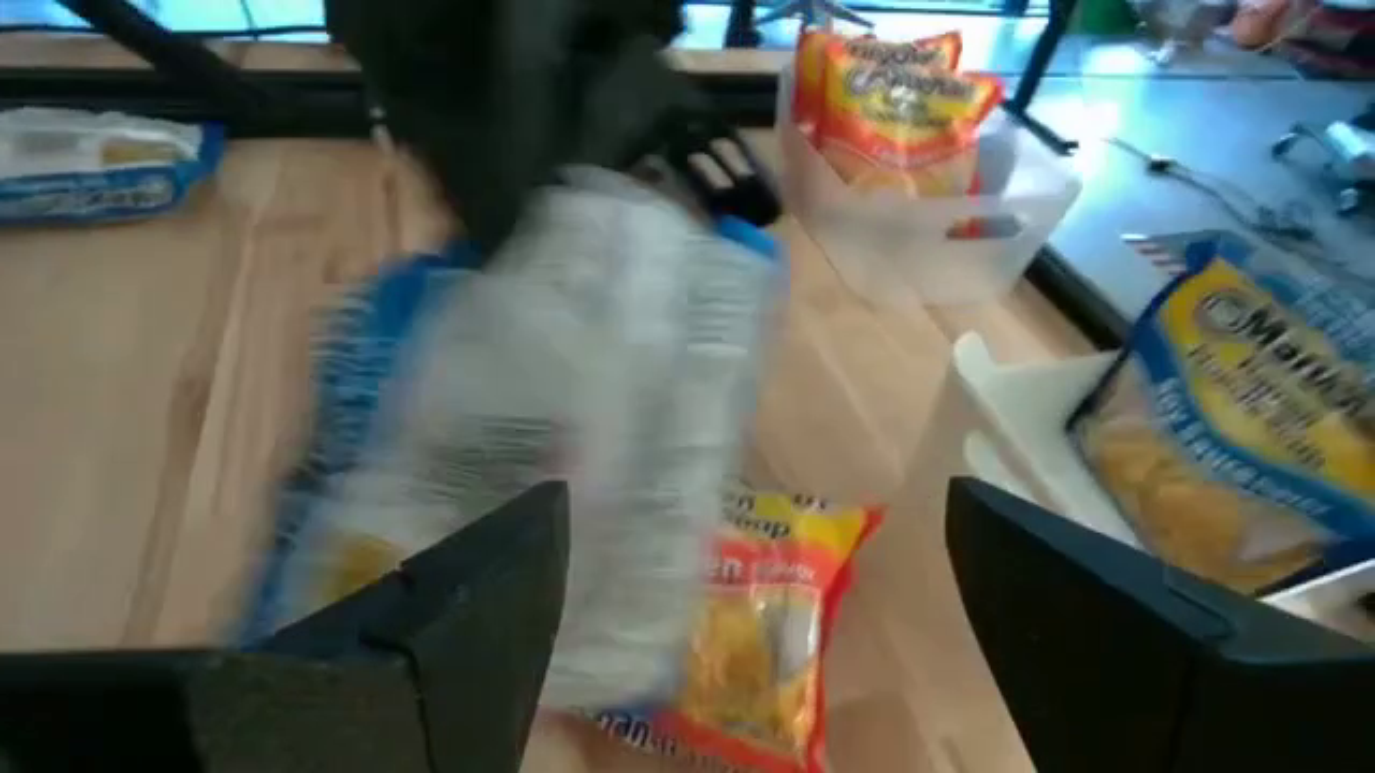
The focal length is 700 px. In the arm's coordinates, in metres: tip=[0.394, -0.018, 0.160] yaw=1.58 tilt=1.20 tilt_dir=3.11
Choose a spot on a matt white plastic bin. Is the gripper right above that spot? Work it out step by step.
Matt white plastic bin: pixel (881, 232)
Going straight down, the gripper lands: below the image
Error right in the image ≈ 0.108 m
Error up in the image ≈ 0.298 m
Image right, in the arm's axes = (cos(yaw), sin(yaw)) = (cos(1.58), sin(1.58)) = (-0.009, 1.000)
Image up, in the arm's axes = (-sin(yaw), cos(yaw)) = (-1.000, -0.009)
Move = error right * image right + error up * image up = 0.108 * (-0.009, 1.000) + 0.298 * (-1.000, -0.009) = (-0.299, 0.105) m
Goal = tip + move = (0.394, -0.018) + (-0.299, 0.105) = (0.095, 0.087) m
Length of the move = sqrt((-0.299)^2 + 0.105^2) = 0.317 m
Lined up (within 0.02 m)? 0.317 >= 0.02, so no
